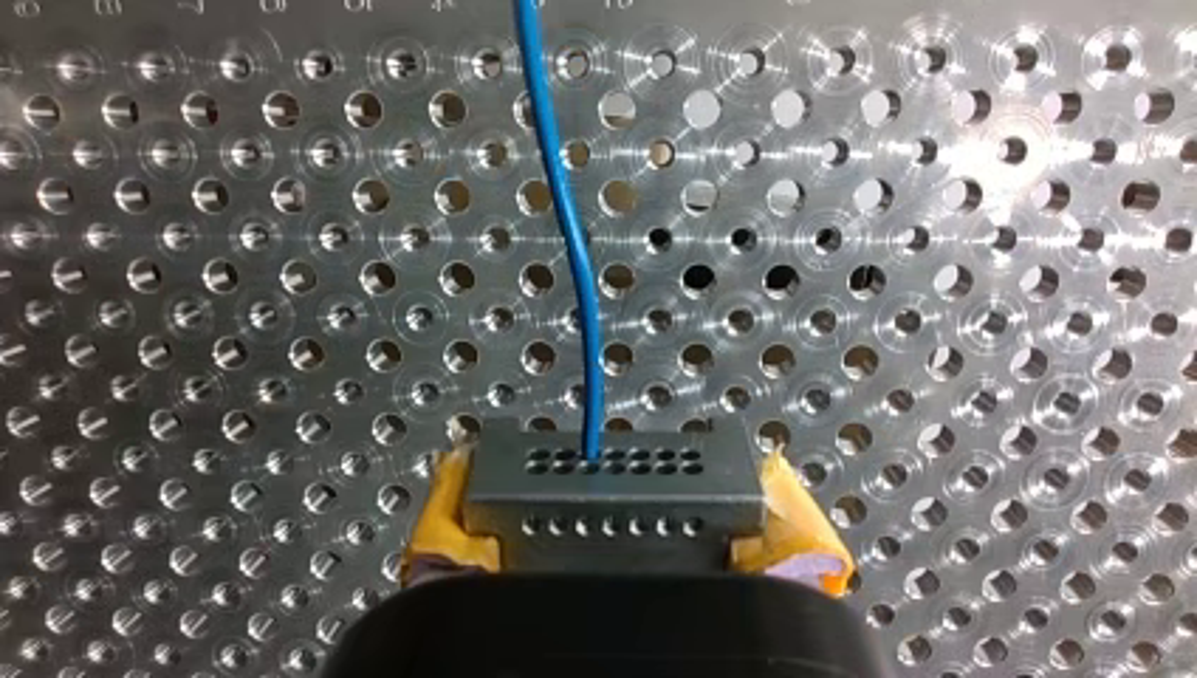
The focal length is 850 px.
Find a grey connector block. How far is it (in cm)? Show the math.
Pixel: (645, 509)
Endpoints: (467, 494), (763, 502)
Size in pixels = sqrt((763 - 467)**2 + (502 - 494)**2) = 296 px
True size ~ 4.3 cm
Depth = focal length * true size / size in pixels = 850 * 4.3 / 296 = 12.3 cm
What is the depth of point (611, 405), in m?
0.22
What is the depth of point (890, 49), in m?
0.19
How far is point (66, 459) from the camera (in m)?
0.23
